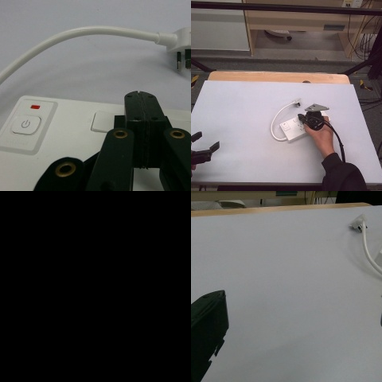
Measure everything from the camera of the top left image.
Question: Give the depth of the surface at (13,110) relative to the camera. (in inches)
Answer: 5.3 inches

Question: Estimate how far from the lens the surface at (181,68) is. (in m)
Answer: 0.159 metres

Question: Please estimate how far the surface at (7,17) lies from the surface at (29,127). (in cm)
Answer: 22.1 centimetres

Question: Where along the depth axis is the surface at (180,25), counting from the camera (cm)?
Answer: 19.9 centimetres

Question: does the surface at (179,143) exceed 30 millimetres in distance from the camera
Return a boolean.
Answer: true

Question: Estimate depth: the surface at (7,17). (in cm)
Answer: 27.5 centimetres

